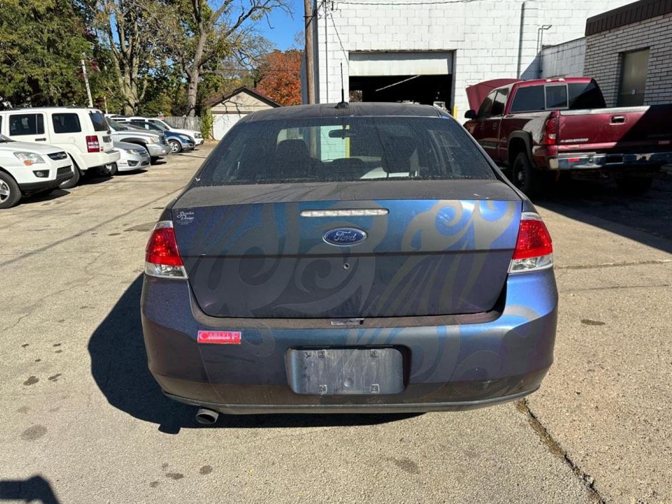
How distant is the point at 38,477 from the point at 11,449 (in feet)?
1.10

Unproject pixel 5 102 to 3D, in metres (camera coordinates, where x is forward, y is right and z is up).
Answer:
(27.62, -18.68, 8.47)

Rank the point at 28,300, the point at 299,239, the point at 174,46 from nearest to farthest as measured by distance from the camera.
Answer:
the point at 299,239
the point at 28,300
the point at 174,46

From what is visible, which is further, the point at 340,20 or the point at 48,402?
the point at 340,20

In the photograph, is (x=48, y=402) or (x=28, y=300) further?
(x=28, y=300)

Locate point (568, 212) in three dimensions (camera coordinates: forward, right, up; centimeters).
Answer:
(767, 359, 61)

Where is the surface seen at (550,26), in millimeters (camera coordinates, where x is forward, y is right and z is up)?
(16110, 7017, 7387)

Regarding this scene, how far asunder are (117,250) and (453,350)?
17.5 feet

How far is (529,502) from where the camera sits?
211cm

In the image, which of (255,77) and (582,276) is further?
(255,77)

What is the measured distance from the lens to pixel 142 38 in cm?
3395

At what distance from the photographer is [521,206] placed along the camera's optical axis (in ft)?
7.08

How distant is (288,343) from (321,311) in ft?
0.62

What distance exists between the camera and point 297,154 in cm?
267

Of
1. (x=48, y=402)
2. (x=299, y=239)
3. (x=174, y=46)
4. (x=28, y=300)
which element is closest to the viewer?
(x=299, y=239)

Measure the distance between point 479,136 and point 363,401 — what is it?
9430 millimetres

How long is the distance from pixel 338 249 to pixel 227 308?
54 cm

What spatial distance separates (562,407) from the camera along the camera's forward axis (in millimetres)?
2759

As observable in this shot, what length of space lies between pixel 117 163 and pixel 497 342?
1487 cm

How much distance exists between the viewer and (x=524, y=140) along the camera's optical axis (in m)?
8.23

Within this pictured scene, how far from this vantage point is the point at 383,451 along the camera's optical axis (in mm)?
2464

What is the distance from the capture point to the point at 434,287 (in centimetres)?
208

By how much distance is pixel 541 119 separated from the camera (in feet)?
25.0
